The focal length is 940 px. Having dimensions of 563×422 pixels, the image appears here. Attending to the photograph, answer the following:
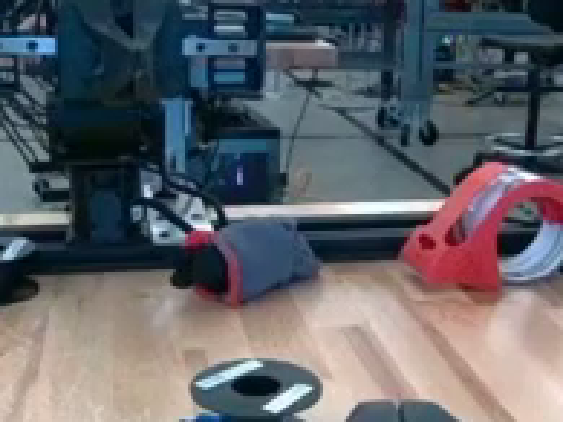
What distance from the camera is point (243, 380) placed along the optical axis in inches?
18.62

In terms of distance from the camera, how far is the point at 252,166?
2991 mm

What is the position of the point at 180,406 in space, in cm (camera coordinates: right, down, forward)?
(-5.2, 10.2, 47.9)

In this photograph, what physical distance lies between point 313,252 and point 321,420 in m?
0.27

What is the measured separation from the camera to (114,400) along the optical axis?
48.4 centimetres

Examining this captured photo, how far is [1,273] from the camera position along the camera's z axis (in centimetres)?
64.7

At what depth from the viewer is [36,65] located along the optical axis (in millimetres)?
592

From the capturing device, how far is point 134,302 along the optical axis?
0.62 metres

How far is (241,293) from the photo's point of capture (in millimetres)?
630

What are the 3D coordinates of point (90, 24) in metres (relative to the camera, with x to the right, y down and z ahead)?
(-0.113, -0.110, 0.567)

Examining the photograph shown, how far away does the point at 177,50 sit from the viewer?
593mm

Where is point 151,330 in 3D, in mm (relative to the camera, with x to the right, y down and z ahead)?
(-80, 75, 575)

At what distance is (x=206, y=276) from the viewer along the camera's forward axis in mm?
649
